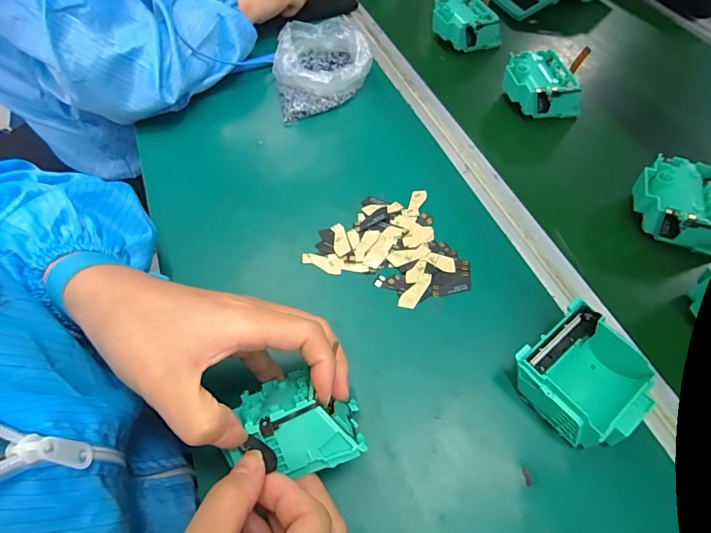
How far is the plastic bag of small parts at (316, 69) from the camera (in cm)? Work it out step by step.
Opposite edges: (294, 20), (294, 121)
Real size ≈ 11.9 cm
Size in pixels = 121 − 20 = 101 px
Focal length ≈ 410 px
Depth = focal length × real size / size in pixels = 410 × 11.9 / 101 = 48.3 cm
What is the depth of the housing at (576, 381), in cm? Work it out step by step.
Opposite edges: (542, 335), (636, 428)
Real size ≈ 9.3 cm
Size in pixels = √((636 − 542)² + (428 − 335)²) = 132 px
Depth = focal length × real size / size in pixels = 410 × 9.3 / 132 = 28.9 cm
